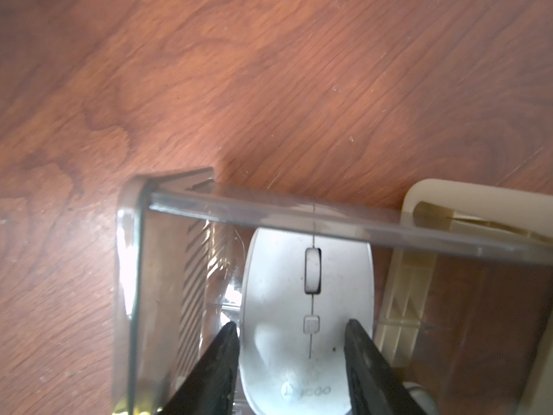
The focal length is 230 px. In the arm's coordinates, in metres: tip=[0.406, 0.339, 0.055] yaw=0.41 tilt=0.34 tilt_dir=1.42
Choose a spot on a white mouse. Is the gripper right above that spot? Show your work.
White mouse: at (307, 304)
Going straight down, the gripper lands at: (297, 337)
Gap right in the picture ≈ 0.003 m
Gap up in the picture ≈ 0.015 m
Picture right, in the arm's axes = (cos(yaw), sin(yaw)) = (cos(0.41), sin(0.41)) = (0.917, 0.399)
Picture up, in the arm's axes = (-sin(yaw), cos(yaw)) = (-0.399, 0.917)
Move = gap right · picture right + gap up · picture up = 0.003 · (0.917, 0.399) + 0.015 · (-0.399, 0.917) = (-0.003, 0.015) m
New position = tip + move = (0.406, 0.339) + (-0.003, 0.015) = (0.403, 0.354) m
Length of the move = √((-0.003)² + 0.015²) = 0.015 m
Lined up (within 0.02 m)? 0.015 < 0.02, so yes
